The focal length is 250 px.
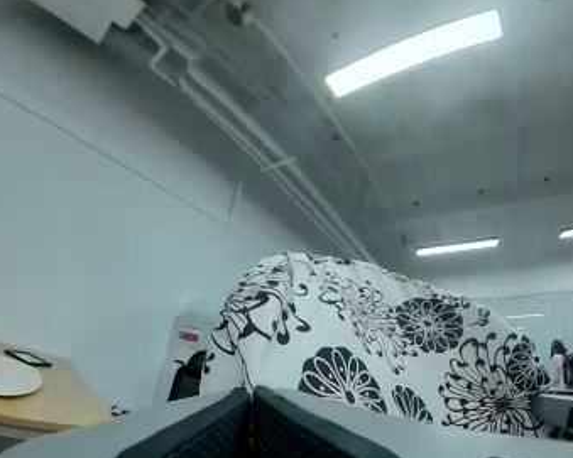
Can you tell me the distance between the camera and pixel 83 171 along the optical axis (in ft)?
3.664

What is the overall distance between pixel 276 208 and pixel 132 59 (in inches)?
71.64

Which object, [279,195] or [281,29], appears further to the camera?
[279,195]

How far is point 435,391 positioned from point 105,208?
153.5cm

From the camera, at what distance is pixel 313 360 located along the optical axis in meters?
0.154

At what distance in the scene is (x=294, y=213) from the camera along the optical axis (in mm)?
2940

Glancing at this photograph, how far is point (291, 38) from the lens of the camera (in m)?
1.629

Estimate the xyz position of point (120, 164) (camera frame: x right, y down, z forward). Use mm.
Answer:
(-968, -414, 1319)

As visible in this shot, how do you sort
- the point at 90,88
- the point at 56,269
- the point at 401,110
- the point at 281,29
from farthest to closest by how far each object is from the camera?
the point at 401,110, the point at 281,29, the point at 90,88, the point at 56,269

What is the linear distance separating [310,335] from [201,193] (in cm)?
182.8

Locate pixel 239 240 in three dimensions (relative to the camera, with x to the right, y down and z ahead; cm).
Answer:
(-39.1, 9.6, 209.9)

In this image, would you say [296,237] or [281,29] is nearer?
[281,29]

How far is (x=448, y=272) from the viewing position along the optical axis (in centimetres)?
362.2

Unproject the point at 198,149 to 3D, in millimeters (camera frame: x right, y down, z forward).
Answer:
(-663, -633, 1884)

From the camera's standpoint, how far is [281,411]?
76 mm

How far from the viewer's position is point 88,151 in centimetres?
115.3

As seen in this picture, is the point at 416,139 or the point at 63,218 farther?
the point at 416,139

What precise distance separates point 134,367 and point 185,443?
1.527 metres

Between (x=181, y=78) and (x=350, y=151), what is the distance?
1.817 metres

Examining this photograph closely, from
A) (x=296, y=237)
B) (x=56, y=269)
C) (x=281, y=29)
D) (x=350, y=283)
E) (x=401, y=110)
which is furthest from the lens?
(x=296, y=237)

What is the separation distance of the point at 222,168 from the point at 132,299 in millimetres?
1286

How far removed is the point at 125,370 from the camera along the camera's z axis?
108.5 cm

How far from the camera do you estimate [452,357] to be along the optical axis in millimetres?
225
